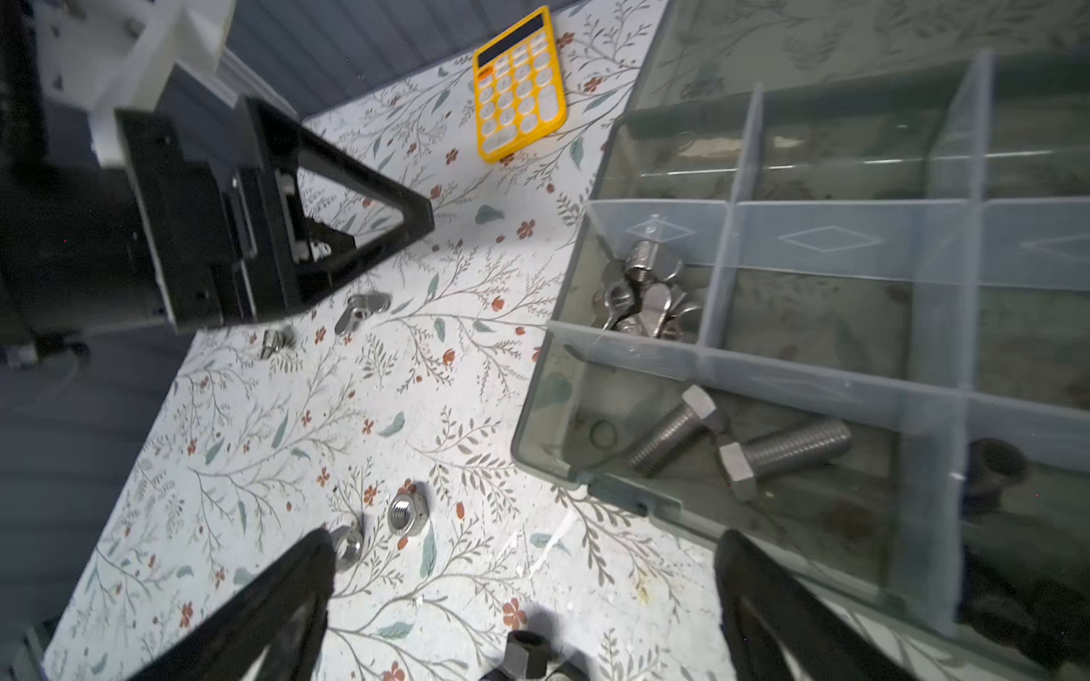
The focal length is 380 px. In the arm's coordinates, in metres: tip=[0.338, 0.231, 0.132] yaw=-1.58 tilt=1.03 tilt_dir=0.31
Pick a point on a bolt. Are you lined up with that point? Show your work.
Bolt: at (694, 419)
Spot straight below the gripper: (636, 545)
Offset right in the picture ≈ 0.039 m
Offset up in the picture ≈ 0.048 m
Picture right, in the arm's axes = (cos(yaw), sin(yaw)) = (cos(-1.58), sin(-1.58)) = (-0.009, -1.000)
Picture up, in the arm's axes = (-sin(yaw), cos(yaw)) = (1.000, -0.009)
Move = offset right · picture right + offset up · picture up = 0.039 · (-0.009, -1.000) + 0.048 · (1.000, -0.009) = (0.048, -0.039) m
Target = tip + move = (0.338, 0.231) + (0.048, -0.039) = (0.386, 0.192) m
Length of the move = √(0.048² + (-0.039)²) = 0.062 m
Lined up (within 0.02 m)? 0.062 ≥ 0.02, so no
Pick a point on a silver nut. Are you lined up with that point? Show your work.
Silver nut: at (653, 263)
Spot straight below the gripper: (636, 545)
Offset right in the picture ≈ 0.035 m
Offset up in the picture ≈ 0.126 m
Picture right, in the arm's axes = (cos(yaw), sin(yaw)) = (cos(-1.58), sin(-1.58)) = (-0.009, -1.000)
Picture up, in the arm's axes = (-sin(yaw), cos(yaw)) = (1.000, -0.009)
Move = offset right · picture right + offset up · picture up = 0.035 · (-0.009, -1.000) + 0.126 · (1.000, -0.009) = (0.126, -0.036) m
Target = tip + move = (0.338, 0.231) + (0.126, -0.036) = (0.464, 0.195) m
Length of the move = √(0.126² + (-0.036)²) = 0.131 m
Lined up (within 0.02 m)? 0.131 ≥ 0.02, so no
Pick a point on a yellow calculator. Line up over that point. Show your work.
Yellow calculator: at (516, 64)
Spot straight below the gripper: (636, 545)
Offset right in the picture ≈ -0.049 m
Offset up in the picture ≈ 0.371 m
Picture right, in the arm's axes = (cos(yaw), sin(yaw)) = (cos(-1.58), sin(-1.58)) = (-0.009, -1.000)
Picture up, in the arm's axes = (-sin(yaw), cos(yaw)) = (1.000, -0.009)
Move = offset right · picture right + offset up · picture up = -0.049 · (-0.009, -1.000) + 0.371 · (1.000, -0.009) = (0.371, 0.046) m
Target = tip + move = (0.338, 0.231) + (0.371, 0.046) = (0.709, 0.277) m
Length of the move = √(0.371² + 0.046²) = 0.374 m
Lined up before the move (within 0.02 m)? 0.374 ≥ 0.02, so no
